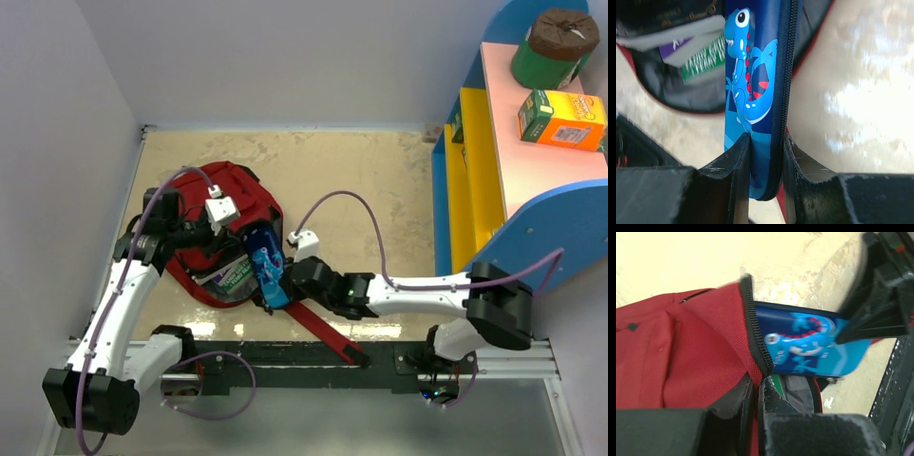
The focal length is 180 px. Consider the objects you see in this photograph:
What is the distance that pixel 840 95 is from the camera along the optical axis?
0.215 meters

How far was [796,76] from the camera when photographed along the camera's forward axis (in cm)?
23.1

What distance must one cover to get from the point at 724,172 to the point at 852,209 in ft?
0.169

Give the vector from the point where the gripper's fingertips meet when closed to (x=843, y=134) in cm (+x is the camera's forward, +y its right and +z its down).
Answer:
(6.2, 8.8, 0.5)

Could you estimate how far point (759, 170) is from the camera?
0.127 meters

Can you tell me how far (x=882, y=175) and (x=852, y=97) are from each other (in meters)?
0.195

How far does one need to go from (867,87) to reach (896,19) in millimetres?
80

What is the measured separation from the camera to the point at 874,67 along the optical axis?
0.674 feet

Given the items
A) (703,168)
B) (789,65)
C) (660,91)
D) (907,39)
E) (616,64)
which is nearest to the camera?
(703,168)

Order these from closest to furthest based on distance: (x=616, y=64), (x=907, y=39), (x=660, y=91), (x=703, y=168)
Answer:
(x=703, y=168) → (x=907, y=39) → (x=660, y=91) → (x=616, y=64)

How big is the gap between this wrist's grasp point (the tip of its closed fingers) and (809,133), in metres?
0.090

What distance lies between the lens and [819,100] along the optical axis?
0.222 m

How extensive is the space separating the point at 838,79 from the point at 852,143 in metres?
0.077

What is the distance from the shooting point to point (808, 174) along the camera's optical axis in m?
0.068

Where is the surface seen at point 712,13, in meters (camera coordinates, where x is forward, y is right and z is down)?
(0.181, -0.056, -0.101)

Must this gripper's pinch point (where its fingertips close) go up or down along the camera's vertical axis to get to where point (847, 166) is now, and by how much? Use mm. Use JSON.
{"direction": "down", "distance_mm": 41}

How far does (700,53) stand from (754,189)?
17.6 cm

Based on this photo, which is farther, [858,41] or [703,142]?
[703,142]

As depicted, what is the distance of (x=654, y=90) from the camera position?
24.4cm

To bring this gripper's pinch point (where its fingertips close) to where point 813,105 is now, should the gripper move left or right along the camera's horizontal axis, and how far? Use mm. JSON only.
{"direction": "right", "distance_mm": 56}

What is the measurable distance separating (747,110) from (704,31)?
0.125m

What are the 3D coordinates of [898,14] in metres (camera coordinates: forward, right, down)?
(0.201, 0.144, -0.111)

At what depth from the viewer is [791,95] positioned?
0.762 ft

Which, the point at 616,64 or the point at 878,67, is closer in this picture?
the point at 878,67

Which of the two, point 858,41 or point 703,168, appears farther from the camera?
point 858,41

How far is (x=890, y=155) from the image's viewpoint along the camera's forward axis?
195 millimetres

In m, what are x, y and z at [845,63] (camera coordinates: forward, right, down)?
(0.215, 0.091, -0.060)
